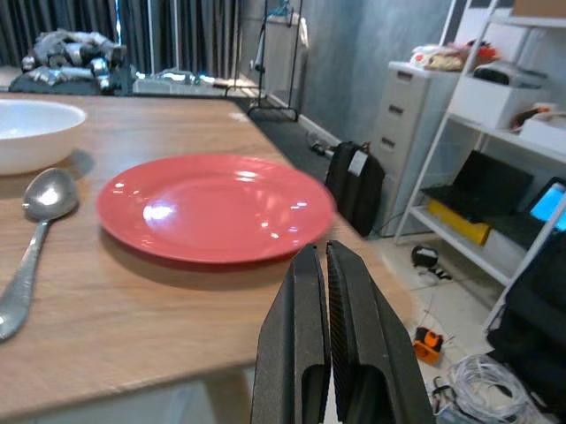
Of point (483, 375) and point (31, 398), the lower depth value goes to point (31, 398).
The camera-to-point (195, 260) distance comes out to 24.3 centimetres.
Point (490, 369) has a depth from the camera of 101.0 centimetres.
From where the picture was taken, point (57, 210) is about 30.1 centimetres away.
